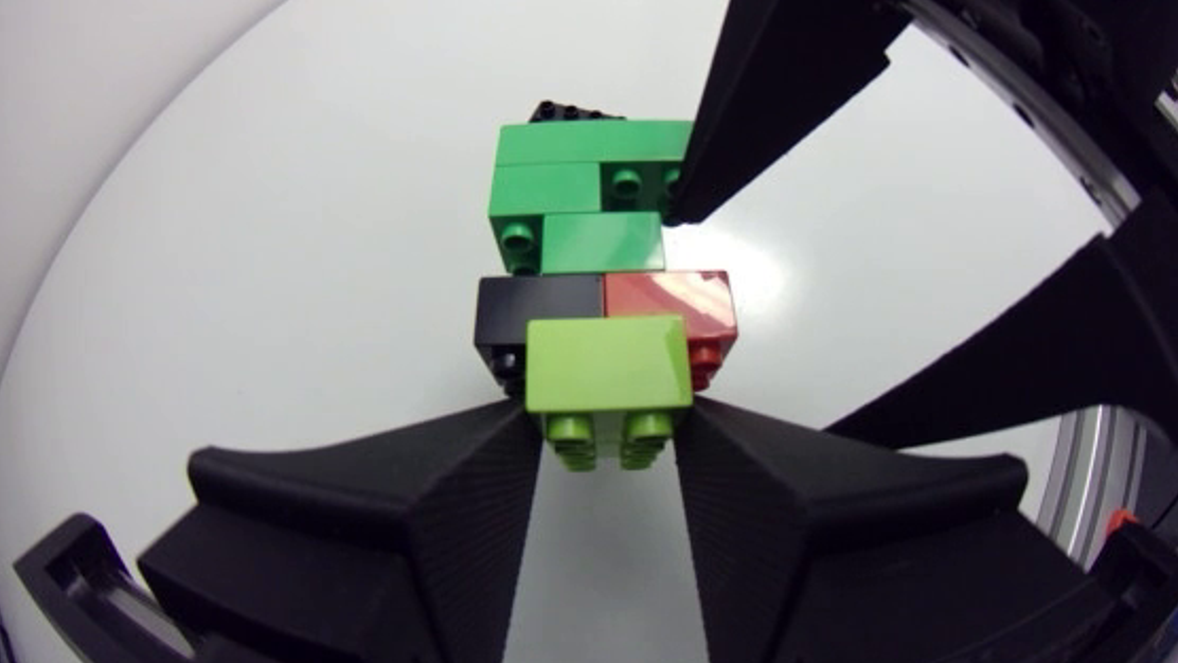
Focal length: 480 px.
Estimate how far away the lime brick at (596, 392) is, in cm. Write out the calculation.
Physical size ≈ 3.1 cm
Edge pixels: (528, 392), (691, 392)
Size in pixels = 691 - 528 = 163 px
Distance = focal length · physical size / size in pixels = 480 · 3.1 / 163 = 9.1 cm
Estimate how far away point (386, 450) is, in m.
0.06
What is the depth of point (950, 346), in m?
0.23
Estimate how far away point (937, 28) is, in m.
0.08
